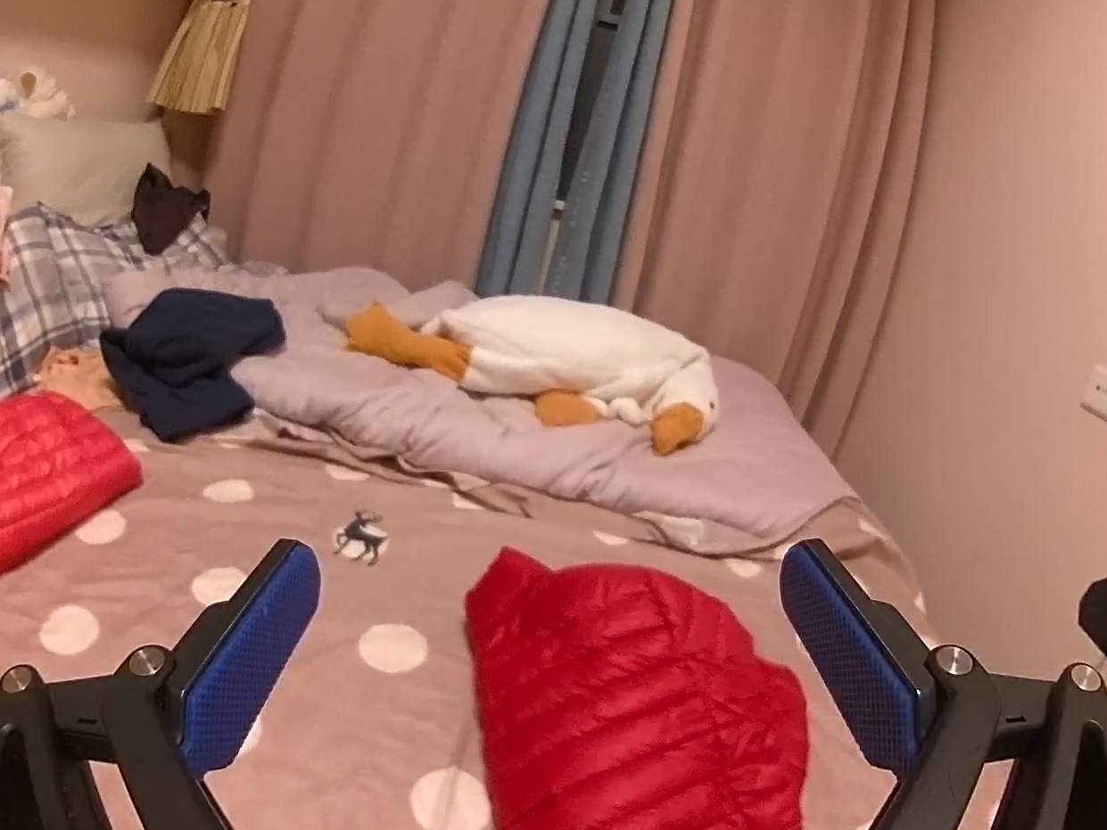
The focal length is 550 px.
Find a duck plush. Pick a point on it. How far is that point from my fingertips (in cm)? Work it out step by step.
Where the fingertips would meet: at (554, 529), depth ~ 13.1 cm
Duck plush: at (589, 363), depth ~ 96.8 cm
Ahead = object depth - fingertip depth = 96.8 - 13.1 = 83.7 cm
Right of the fingertips ~ 6.0 cm
Down from the fingertips ~ -7.5 cm
Straight-line distance = sqrt(ahead**2 + right**2 + down**2) = sqrt(83.7**2 + 6.0**2 + (-7.5)**2) = 84.2 cm
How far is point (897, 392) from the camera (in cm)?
139.2
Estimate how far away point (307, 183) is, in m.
1.478
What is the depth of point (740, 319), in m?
1.537
